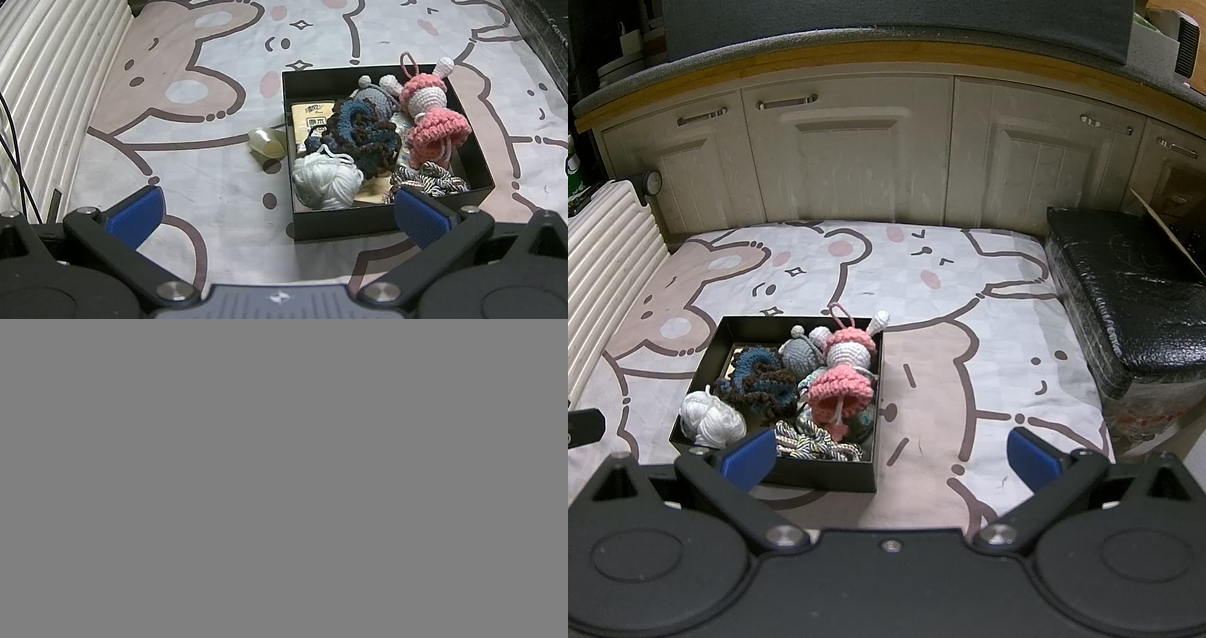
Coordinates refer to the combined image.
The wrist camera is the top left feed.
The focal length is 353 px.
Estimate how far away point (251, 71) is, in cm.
49.5
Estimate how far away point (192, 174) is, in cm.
39.3
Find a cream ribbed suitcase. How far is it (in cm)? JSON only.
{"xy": [20, 65], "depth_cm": 32.1}
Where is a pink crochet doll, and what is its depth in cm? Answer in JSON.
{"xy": [429, 115], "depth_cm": 33.3}
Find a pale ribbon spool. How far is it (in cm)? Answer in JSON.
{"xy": [267, 141], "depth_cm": 38.4}
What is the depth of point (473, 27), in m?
0.549
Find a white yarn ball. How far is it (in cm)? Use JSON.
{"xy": [326, 183], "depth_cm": 28.8}
